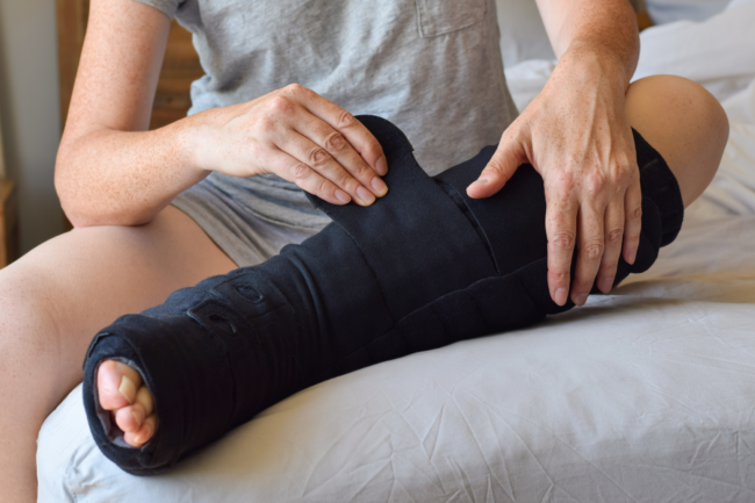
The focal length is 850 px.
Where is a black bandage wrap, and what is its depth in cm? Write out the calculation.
Position in the image: (349, 297)
Edge pixels: (88, 409), (664, 167)
Span in pixels = sqrt((664 - 88)**2 + (409 - 167)**2) = 625 px
Actual span ~ 45.0 cm
Depth = focal length * actual span / span in pixels = 850 * 45.0 / 625 = 61.2 cm
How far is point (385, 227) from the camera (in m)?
0.626
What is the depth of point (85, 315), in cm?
64.9
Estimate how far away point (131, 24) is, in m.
0.799
